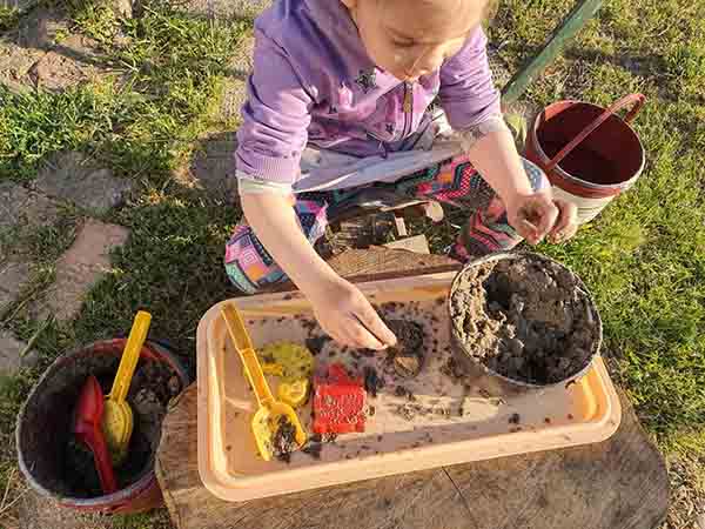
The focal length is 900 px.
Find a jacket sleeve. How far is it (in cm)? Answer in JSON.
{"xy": [273, 118], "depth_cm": 102.4}
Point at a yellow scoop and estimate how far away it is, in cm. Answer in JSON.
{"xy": [266, 401], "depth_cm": 101.3}
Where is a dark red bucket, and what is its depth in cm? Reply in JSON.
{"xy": [58, 420], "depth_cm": 117.5}
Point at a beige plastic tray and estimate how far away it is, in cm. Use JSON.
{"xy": [391, 428], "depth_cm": 104.2}
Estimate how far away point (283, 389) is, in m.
1.028
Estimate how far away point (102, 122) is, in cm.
150.9
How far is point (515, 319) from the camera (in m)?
1.015
